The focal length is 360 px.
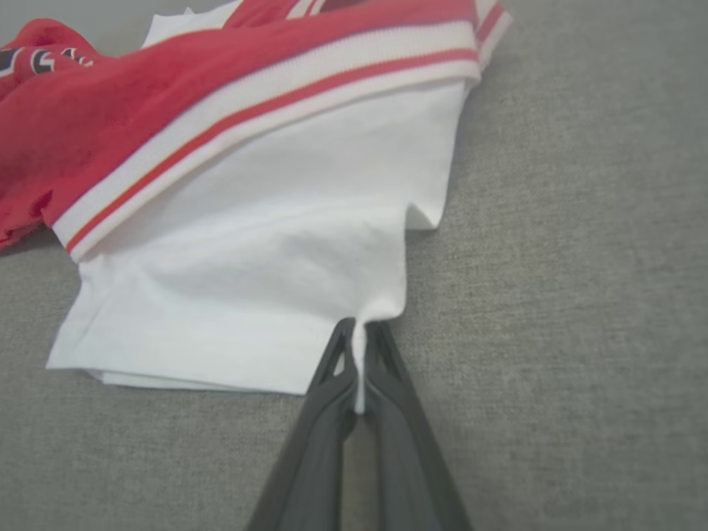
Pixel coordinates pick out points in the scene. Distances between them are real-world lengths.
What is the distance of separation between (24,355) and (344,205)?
0.477 feet

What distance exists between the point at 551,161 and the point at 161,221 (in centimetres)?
12.8

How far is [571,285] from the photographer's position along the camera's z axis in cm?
8.7

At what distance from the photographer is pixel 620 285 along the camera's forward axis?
84 millimetres

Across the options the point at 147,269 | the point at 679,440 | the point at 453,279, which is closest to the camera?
the point at 679,440

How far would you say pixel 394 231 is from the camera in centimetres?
9.2

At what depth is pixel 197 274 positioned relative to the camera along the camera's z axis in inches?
4.55

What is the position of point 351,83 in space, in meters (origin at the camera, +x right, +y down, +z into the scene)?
(-0.001, -0.049, 0.102)

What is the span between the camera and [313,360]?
0.100 metres

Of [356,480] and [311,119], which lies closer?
[356,480]

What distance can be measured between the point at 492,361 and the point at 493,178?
2.10 inches

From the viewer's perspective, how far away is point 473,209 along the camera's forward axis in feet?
0.343

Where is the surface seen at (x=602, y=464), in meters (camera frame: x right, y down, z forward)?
(0.051, 0.041, 0.070)

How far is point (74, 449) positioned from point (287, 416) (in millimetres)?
79

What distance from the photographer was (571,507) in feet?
0.225

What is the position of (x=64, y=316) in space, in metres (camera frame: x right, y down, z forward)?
(-0.116, 0.020, 0.143)

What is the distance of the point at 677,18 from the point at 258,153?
13.9cm

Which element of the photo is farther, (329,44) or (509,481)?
(329,44)

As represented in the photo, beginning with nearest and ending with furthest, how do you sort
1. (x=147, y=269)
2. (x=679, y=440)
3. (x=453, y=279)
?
(x=679, y=440) → (x=453, y=279) → (x=147, y=269)

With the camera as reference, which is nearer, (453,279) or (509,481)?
(509,481)

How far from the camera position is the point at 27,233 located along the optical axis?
165mm

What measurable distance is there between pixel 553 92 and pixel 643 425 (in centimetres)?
9.7

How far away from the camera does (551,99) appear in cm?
11.4
